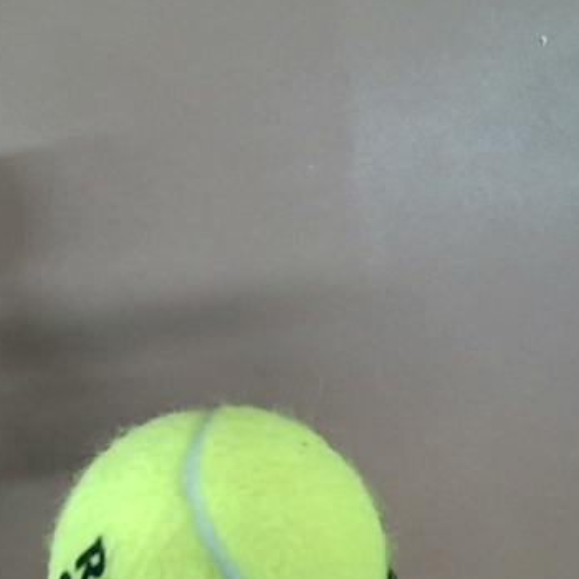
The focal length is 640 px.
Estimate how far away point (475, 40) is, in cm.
38.9
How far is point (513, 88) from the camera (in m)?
0.391
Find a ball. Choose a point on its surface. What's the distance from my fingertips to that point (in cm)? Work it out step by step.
Where the fingertips would meet: pixel (227, 573), depth ≈ 16.4 cm
Ball: pixel (220, 543), depth ≈ 10.3 cm
Ahead = object depth − fingertip depth = 10.3 − 16.4 = -6.1 cm
Right of the fingertips ≈ 0.3 cm
Down from the fingertips ≈ -2.7 cm
Distance = √(ahead² + right² + down²) = √((-6.1)² + 0.3² + (-2.7)²) = 6.7 cm
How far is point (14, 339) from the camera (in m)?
0.464
